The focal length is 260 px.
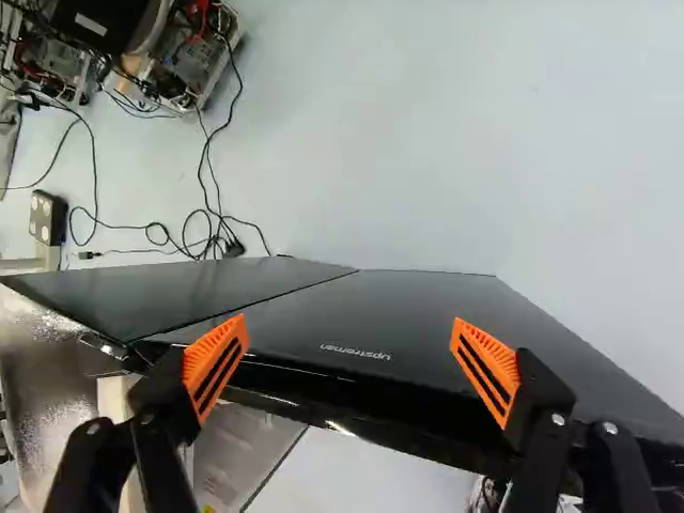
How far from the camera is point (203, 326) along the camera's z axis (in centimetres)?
31.1

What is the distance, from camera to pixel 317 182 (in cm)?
104.2

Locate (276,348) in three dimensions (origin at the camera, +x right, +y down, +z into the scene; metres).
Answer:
(-0.068, 0.074, 0.231)

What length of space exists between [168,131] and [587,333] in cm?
198.4

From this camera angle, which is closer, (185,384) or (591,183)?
(185,384)

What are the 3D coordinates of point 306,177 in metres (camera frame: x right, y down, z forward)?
(-0.189, -0.374, 1.060)

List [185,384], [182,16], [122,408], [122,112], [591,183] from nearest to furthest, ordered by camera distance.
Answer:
1. [185,384]
2. [122,408]
3. [591,183]
4. [182,16]
5. [122,112]

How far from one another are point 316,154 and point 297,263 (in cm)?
46.2

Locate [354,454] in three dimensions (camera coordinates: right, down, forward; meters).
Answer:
(0.013, 0.796, 1.069)

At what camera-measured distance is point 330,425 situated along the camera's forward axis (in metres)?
0.183

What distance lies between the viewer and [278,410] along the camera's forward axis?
0.198m

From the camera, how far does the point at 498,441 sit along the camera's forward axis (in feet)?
0.481

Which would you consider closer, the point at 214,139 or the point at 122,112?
the point at 214,139

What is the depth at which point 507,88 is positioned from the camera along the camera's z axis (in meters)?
0.788

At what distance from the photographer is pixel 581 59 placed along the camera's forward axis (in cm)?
71.2

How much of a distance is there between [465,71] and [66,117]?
2454mm

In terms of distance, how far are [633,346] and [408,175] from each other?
2.806ft

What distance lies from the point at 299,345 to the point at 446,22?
1133 mm

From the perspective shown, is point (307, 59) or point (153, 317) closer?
point (153, 317)

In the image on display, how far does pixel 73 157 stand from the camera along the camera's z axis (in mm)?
1649

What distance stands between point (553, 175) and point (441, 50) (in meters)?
0.554

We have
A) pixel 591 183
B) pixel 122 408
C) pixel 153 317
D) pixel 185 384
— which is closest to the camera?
pixel 185 384

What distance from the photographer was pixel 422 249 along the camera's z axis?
0.918m
